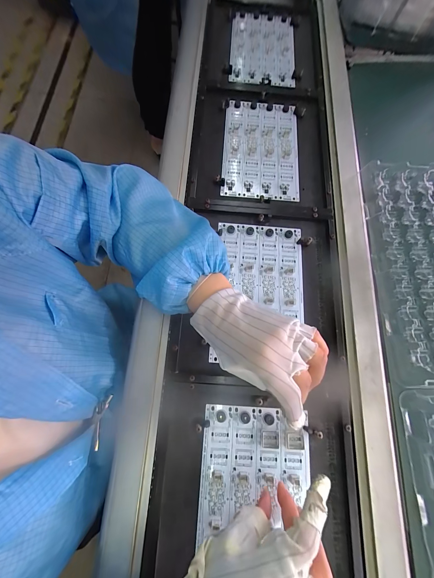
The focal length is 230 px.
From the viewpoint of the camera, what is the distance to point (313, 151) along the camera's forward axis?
41.3 centimetres

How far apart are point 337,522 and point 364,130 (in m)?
0.601

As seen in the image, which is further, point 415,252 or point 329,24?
point 329,24

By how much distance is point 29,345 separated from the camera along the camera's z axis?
0.636 feet

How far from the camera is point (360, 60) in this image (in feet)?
1.606

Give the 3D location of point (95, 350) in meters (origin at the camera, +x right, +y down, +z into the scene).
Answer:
(-0.140, 0.071, 0.270)

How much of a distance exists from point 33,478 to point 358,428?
33.1 centimetres

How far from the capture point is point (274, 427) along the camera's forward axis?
0.949 ft

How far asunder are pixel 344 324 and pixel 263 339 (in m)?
0.181

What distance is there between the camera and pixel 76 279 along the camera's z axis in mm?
250

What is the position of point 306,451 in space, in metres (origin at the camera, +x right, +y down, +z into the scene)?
(0.108, 0.198, 0.284)

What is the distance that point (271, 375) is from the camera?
19.9 cm

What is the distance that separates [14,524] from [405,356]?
42.4cm

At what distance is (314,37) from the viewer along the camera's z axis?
50.7 cm

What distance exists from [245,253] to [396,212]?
9.56 inches

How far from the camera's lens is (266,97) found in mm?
449

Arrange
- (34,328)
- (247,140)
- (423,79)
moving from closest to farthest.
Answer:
(34,328) < (247,140) < (423,79)

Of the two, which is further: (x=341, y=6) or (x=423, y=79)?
(x=341, y=6)

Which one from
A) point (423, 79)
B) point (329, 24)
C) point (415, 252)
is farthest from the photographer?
point (329, 24)

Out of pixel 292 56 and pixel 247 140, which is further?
pixel 292 56

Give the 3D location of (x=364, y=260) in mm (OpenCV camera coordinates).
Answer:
(220, -42, 350)

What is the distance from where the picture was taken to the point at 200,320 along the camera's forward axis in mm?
242

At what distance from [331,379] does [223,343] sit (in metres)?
0.176
